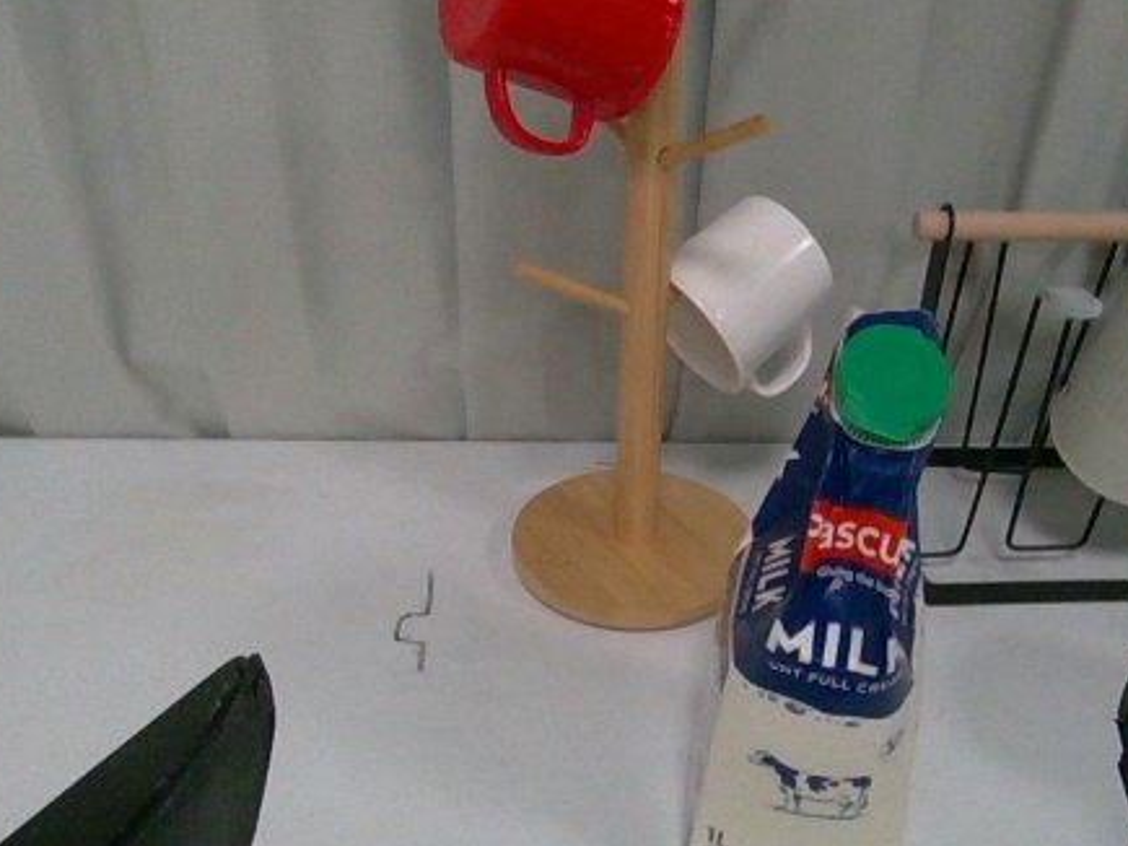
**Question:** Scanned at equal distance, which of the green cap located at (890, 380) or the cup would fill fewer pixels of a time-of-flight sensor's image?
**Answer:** the green cap

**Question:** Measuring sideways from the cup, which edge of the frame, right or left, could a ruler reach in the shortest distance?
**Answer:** right

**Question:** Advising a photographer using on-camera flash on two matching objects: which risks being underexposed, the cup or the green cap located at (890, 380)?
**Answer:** the cup

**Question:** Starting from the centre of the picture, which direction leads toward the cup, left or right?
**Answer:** right

